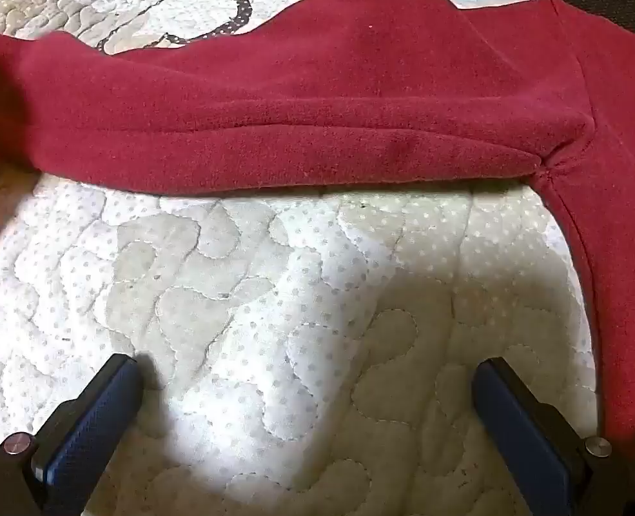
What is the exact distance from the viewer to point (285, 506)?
0.287 feet

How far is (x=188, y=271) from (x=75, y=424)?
64 mm

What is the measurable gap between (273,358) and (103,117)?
0.360 feet

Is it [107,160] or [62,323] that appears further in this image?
[107,160]

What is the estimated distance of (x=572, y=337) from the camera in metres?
0.113

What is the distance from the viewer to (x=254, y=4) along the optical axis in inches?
8.71

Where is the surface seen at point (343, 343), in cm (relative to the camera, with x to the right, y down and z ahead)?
(0.7, 2.4, 11.2)

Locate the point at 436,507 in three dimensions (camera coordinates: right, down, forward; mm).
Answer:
(32, 66, 87)

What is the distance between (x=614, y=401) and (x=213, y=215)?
0.485 feet

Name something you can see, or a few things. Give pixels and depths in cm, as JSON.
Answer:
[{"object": "quilted white mat", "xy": [286, 284], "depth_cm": 12.2}]

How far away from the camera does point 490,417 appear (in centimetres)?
9.4

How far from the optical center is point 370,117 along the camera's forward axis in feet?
0.411

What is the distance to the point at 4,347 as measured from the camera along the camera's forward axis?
0.104 metres

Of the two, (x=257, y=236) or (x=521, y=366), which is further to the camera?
(x=257, y=236)

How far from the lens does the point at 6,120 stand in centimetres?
13.7

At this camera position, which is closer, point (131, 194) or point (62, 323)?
point (62, 323)

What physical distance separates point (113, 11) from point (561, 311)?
347mm

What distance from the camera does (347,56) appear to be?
0.471 ft
